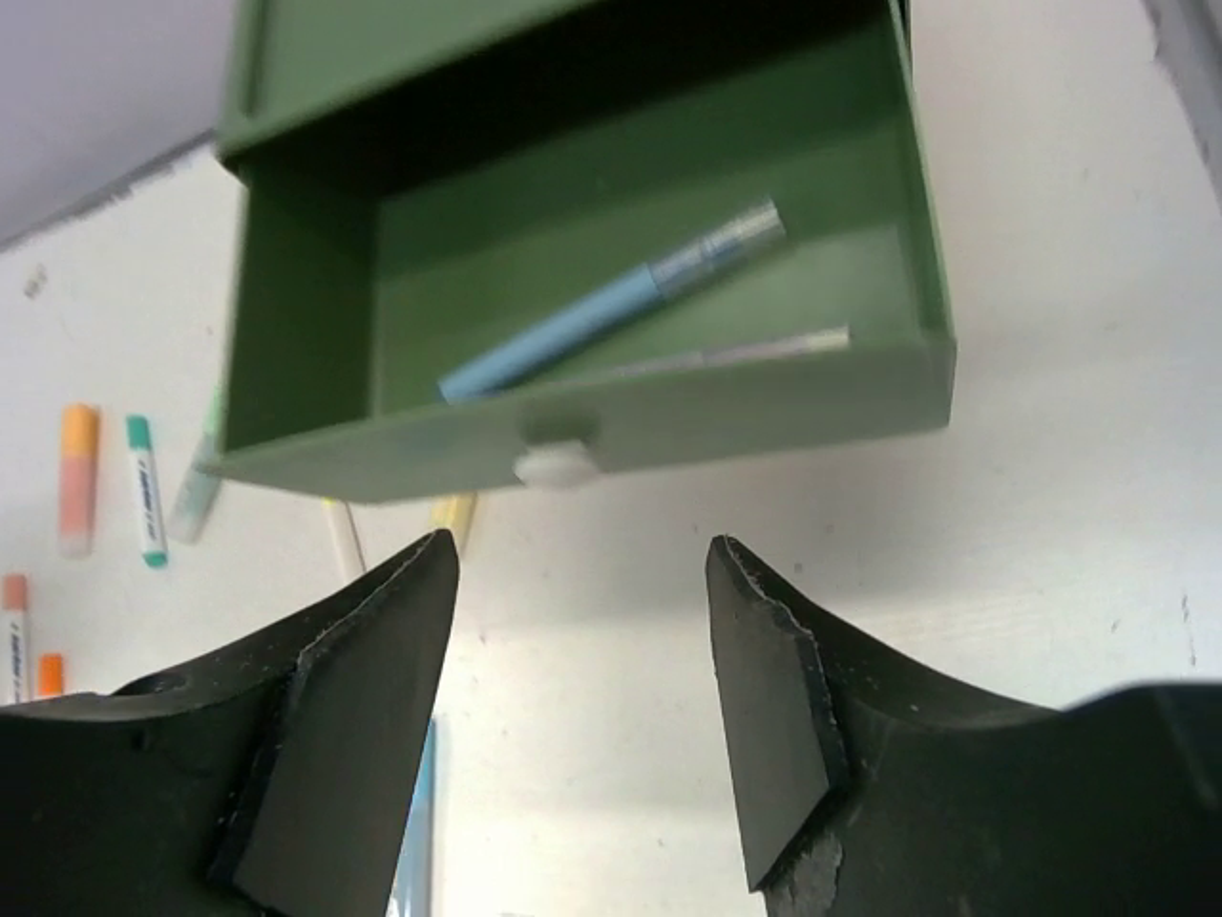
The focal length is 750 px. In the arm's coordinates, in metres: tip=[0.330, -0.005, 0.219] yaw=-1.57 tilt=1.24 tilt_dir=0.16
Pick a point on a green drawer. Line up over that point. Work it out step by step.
Green drawer: pixel (434, 214)
Spot straight below the gripper: (790, 644)
Gap right in the image ≈ -0.085 m
Gap up in the image ≈ 0.138 m
Image right, in the arm's axes = (cos(yaw), sin(yaw)) = (cos(-1.57), sin(-1.57)) = (0.001, -1.000)
Image up, in the arm's axes = (-sin(yaw), cos(yaw)) = (1.000, 0.001)
Move = gap right × image right + gap up × image up = -0.085 × (0.001, -1.000) + 0.138 × (1.000, 0.001) = (0.138, 0.085) m
Goal = tip + move = (0.330, -0.005) + (0.138, 0.085) = (0.468, 0.080) m
Length of the move = √(0.138² + 0.085²) = 0.162 m
Lined up already (within 0.02 m)? 0.162 ≥ 0.02, so no
